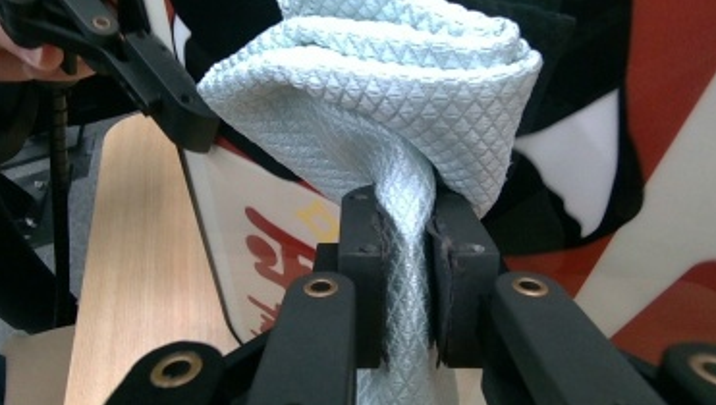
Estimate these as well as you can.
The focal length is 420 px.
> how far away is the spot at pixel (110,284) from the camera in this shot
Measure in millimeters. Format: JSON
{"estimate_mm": 303}
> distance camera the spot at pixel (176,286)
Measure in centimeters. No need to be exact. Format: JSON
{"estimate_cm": 29}
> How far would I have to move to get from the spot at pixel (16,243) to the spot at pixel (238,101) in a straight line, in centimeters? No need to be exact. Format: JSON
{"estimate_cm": 38}
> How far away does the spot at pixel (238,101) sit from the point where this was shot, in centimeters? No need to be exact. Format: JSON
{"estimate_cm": 9}
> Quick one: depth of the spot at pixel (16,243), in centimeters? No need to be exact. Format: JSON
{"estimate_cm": 36}
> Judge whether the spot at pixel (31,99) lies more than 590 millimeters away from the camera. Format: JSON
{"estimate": false}
